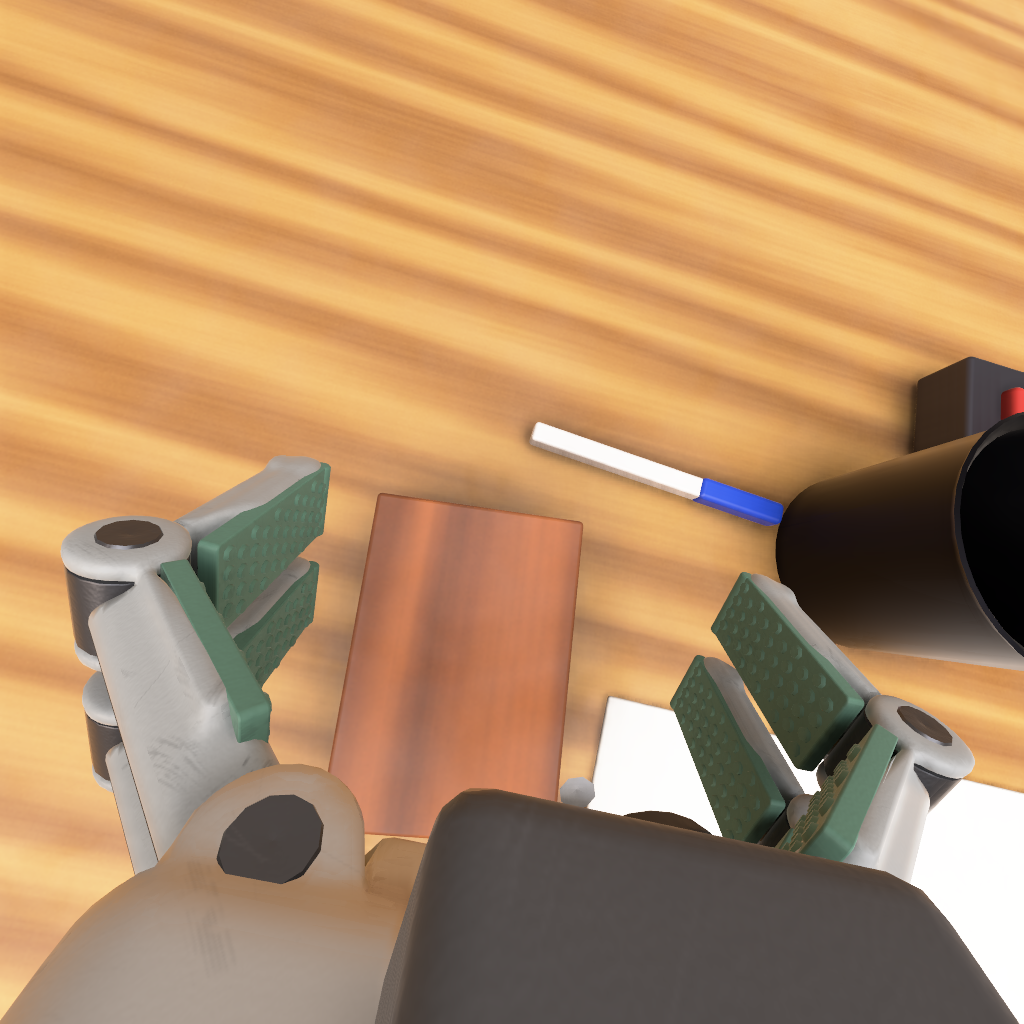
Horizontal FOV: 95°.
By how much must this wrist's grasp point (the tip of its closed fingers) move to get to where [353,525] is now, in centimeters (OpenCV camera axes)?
(-8.3, -1.7, 10.6)

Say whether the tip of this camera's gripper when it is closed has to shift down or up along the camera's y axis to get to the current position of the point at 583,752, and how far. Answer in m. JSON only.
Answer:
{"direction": "down", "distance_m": 0.097}

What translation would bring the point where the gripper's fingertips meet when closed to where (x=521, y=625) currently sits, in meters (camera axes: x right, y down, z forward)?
(0.002, 0.023, 0.061)

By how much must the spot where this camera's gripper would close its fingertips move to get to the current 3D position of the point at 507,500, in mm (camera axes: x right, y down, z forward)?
(-4, -30, 119)

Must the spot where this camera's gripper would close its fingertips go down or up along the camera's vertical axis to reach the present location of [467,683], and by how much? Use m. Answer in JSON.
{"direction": "down", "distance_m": 0.045}

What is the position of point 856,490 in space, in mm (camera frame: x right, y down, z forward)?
(167, -10, 227)

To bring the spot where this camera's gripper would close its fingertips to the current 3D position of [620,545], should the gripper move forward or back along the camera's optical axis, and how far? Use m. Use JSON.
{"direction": "forward", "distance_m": 0.123}

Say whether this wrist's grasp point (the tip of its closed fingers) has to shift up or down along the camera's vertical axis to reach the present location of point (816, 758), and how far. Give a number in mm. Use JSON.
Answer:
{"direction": "down", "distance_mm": 25}

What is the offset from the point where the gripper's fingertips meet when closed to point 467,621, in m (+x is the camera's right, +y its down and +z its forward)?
(-0.020, 0.021, 0.058)

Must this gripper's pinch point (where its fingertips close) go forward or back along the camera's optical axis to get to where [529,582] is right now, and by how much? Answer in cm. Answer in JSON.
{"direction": "forward", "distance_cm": 6.4}

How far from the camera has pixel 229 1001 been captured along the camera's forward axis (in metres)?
0.031

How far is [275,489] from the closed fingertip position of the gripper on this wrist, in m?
0.069

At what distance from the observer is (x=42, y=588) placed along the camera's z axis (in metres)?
0.217

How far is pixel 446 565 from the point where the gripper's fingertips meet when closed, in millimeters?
67

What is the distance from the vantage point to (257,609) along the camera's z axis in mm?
108

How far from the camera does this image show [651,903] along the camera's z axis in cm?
2.3

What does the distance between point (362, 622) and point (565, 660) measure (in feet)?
0.276

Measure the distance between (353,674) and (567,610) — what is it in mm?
90

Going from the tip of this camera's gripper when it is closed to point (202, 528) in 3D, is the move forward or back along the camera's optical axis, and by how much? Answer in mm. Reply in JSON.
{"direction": "back", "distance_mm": 50}

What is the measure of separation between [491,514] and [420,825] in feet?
0.402
